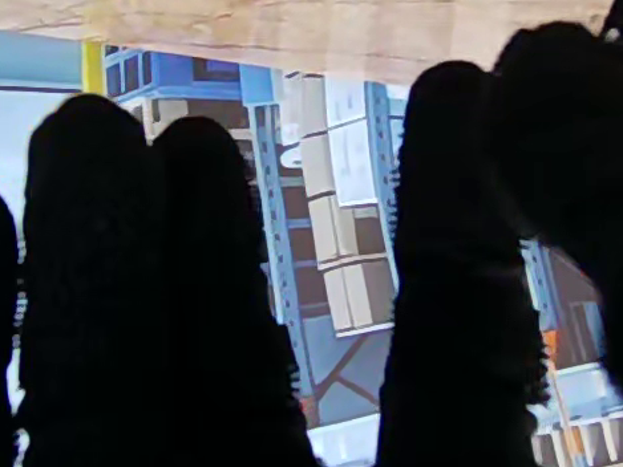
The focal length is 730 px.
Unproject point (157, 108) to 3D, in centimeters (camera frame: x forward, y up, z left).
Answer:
(42.1, 7.5, 9.2)

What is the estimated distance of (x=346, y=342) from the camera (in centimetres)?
47.8

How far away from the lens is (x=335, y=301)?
47.9 cm

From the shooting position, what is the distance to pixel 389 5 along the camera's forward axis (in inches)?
13.54

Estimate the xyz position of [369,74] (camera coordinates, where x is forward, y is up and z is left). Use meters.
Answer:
(0.476, 0.105, -0.037)

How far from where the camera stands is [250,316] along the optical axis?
0.367 ft

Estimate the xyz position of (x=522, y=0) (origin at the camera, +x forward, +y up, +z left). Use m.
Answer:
(0.341, 0.110, -0.098)

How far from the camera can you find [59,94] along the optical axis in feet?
1.288

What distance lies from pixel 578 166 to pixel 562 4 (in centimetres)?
29.8

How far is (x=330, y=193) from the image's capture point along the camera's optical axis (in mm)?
491

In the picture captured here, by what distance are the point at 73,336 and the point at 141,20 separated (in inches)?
11.34

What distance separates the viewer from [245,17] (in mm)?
357

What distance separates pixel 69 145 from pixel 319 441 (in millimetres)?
377

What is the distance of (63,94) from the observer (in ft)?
1.294

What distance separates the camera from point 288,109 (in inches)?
18.89

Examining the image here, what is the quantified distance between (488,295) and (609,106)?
46 millimetres
